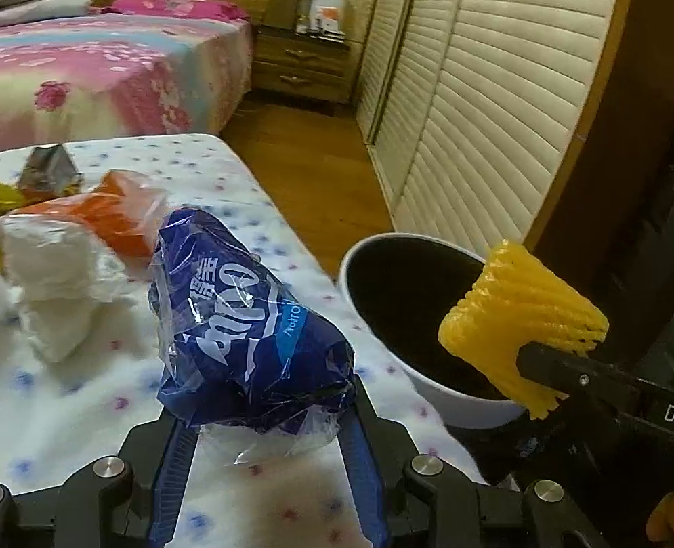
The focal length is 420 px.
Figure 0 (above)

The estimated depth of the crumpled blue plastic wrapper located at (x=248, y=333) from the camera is 9.0 cm.
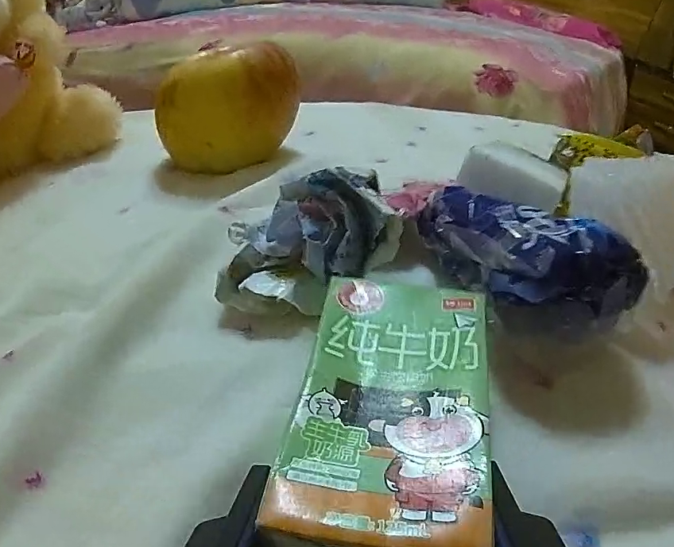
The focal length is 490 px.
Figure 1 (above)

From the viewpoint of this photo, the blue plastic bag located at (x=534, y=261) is 15.1 cm away.
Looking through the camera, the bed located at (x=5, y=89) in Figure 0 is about 50.3 cm away.
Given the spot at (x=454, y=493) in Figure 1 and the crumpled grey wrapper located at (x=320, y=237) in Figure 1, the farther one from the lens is the crumpled grey wrapper located at (x=320, y=237) in Figure 1.
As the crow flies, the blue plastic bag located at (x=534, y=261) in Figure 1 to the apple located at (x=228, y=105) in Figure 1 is 19.6 cm.
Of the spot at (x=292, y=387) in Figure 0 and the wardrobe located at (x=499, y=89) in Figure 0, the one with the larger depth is the wardrobe located at (x=499, y=89) in Figure 0.
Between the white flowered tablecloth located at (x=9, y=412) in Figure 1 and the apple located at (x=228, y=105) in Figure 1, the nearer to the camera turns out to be the white flowered tablecloth.
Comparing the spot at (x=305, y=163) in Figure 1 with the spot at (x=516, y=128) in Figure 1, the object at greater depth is the spot at (x=516, y=128) in Figure 1.
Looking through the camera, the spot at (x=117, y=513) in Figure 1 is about 11.5 cm away.
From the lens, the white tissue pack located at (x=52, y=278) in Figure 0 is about 17.1 cm away.
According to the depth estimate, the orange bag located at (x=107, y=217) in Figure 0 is 22.9 cm from the camera.
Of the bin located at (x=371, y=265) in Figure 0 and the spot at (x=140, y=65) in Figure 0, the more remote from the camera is the spot at (x=140, y=65) in Figure 0.
